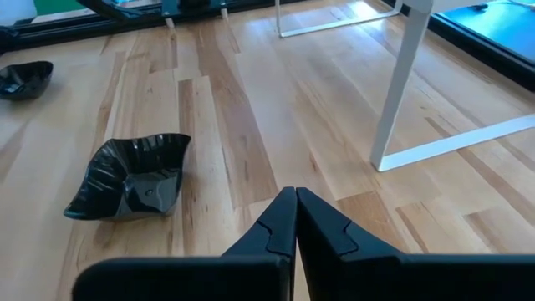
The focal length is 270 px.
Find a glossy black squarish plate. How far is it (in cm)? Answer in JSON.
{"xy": [130, 185], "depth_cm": 26.4}
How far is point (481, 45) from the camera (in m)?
0.365
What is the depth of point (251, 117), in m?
0.324
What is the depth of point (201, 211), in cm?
24.0
